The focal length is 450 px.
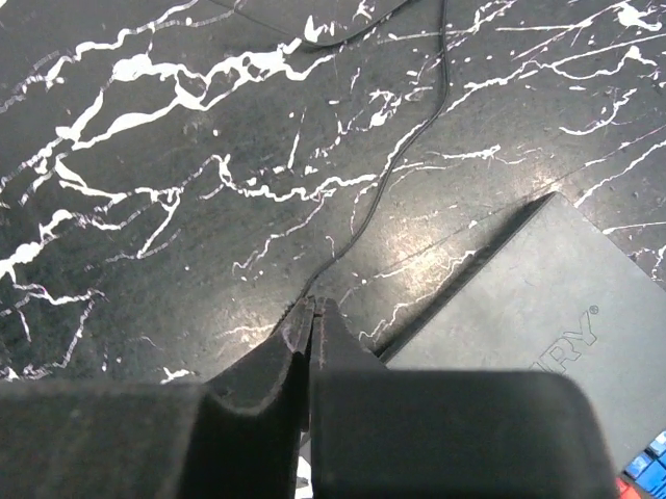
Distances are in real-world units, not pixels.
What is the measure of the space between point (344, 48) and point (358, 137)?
0.046 m

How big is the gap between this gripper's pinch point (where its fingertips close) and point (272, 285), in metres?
0.077

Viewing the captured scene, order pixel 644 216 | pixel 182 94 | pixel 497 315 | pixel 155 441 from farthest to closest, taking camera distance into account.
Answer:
1. pixel 182 94
2. pixel 644 216
3. pixel 497 315
4. pixel 155 441

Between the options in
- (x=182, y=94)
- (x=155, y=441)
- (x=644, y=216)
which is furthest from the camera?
(x=182, y=94)

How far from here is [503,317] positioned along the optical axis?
18.8 cm

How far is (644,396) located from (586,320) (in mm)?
38

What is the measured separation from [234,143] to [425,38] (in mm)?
108

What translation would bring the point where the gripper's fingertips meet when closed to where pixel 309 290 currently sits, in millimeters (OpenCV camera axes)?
(-5, 1, 72)

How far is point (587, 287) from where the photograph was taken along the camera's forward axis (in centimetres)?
18.6

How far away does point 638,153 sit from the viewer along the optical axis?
211 mm

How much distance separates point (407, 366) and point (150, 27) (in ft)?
0.701

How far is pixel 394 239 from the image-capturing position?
21.9cm

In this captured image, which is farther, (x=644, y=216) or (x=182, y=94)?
(x=182, y=94)

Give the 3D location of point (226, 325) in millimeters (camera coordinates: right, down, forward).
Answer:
(-53, 38, 223)

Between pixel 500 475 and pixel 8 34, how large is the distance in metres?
0.311

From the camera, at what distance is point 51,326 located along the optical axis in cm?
23.1

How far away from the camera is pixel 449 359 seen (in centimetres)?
18.9

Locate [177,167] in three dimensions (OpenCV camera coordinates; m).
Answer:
(-0.079, -0.041, 0.230)

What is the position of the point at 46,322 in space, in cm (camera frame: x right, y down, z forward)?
(-14.8, 3.8, 23.2)

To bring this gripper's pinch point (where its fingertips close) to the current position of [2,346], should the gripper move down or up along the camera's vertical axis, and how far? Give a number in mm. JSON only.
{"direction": "down", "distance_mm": 31}

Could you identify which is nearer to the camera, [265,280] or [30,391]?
[30,391]

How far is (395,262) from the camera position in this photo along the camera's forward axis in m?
0.218

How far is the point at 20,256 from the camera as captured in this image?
23.5cm

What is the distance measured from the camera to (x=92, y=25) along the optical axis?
0.239 metres

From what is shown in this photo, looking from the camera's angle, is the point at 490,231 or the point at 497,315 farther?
the point at 490,231

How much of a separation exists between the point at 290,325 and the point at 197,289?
12.5 centimetres

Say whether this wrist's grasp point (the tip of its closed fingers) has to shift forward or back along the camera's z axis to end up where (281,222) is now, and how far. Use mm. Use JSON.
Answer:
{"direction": "forward", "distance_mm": 75}
